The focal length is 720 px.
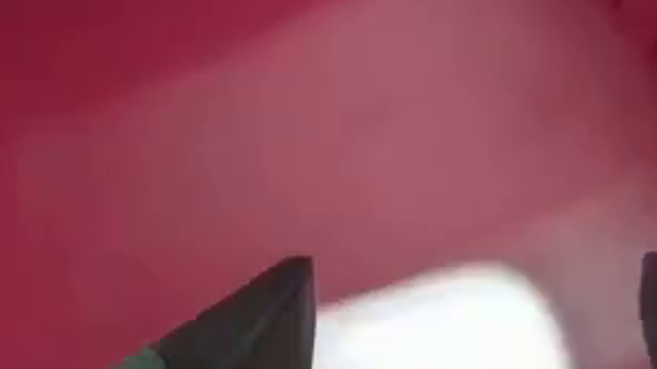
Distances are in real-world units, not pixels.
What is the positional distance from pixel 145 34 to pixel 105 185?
89 mm

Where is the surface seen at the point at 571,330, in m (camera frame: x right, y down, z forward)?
(0.102, 0.061, 0.295)

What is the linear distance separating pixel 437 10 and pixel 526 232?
5.06 inches

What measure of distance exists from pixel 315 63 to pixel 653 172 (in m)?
0.175

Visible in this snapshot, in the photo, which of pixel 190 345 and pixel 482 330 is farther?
pixel 482 330

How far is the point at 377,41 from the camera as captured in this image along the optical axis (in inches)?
14.68

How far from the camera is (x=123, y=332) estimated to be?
1.123 ft

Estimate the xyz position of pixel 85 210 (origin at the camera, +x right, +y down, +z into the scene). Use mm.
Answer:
(-117, 12, 371)

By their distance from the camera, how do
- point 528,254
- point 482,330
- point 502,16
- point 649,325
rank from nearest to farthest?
point 649,325, point 482,330, point 528,254, point 502,16

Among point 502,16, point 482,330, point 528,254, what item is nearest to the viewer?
point 482,330

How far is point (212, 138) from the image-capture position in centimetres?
37.3

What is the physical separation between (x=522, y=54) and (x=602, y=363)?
0.152 meters

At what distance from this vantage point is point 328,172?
352mm

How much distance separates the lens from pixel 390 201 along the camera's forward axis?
33.8 cm

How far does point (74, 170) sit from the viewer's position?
1.251 feet

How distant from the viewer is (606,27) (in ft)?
1.126

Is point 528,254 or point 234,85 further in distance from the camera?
point 234,85

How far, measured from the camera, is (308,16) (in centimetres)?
38.9

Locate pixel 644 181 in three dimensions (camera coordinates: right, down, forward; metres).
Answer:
(0.142, -0.001, 0.311)

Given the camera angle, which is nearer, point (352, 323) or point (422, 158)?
point (352, 323)

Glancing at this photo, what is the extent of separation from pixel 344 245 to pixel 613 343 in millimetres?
125

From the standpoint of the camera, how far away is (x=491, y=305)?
0.277 m

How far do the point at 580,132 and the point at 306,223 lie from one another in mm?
135
